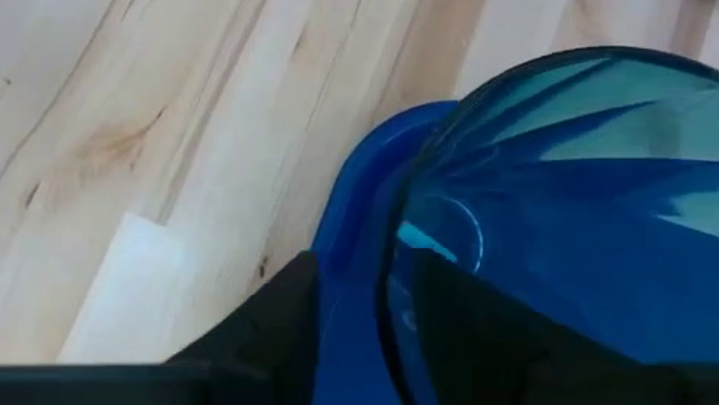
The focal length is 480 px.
Tell me: the spot at (57,175) or the spot at (465,291), which is nearer the camera?
=> spot at (465,291)
Depth to the spot at (6,349), please. Report lengths in m. Round it. Just the number.
=> 0.21
Measure the straight-line distance from the spot at (341,373) to the spot at (6,349). Report lengths in m. Round it. Just the number.
=> 0.16
Camera-to-spot at (9,258) range (m)? Round it. Just the number.
=> 0.22
depth of the spot at (87,147)
Report lengths in m. Round it. Just the number.
=> 0.23
For this image, determine the depth of the spot at (234,18). Report lengths in m. Round it. Just the number.
=> 0.24
